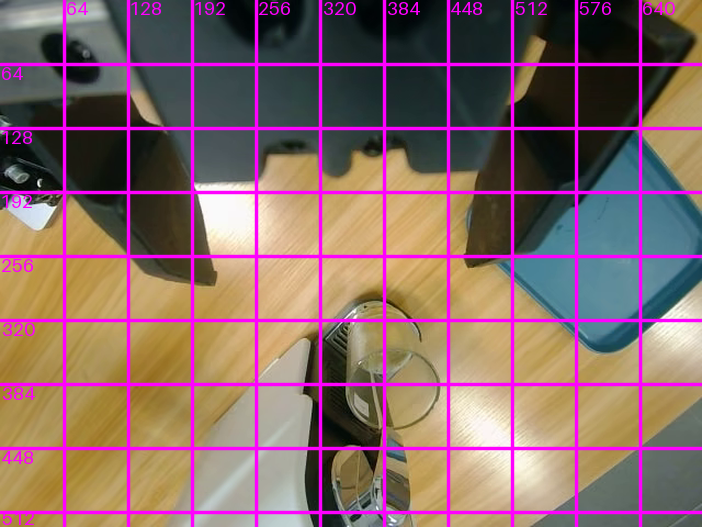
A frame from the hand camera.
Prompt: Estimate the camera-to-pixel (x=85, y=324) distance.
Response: 13.9 inches.

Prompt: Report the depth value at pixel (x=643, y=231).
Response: 12.6 inches.

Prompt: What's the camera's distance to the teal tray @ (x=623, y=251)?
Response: 12.8 inches.

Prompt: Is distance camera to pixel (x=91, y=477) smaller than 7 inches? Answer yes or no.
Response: No.

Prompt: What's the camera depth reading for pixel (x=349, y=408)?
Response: 10.3 inches.

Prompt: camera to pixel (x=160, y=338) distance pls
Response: 14.1 inches.

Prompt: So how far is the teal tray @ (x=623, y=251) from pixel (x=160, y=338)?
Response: 19.4 inches.

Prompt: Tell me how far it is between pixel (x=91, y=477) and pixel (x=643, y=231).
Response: 27.9 inches.

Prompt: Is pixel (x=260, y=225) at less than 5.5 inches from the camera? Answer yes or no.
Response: No.

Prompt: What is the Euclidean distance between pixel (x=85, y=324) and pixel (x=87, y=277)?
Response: 2.2 inches.

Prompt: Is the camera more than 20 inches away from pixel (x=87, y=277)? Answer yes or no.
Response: No.

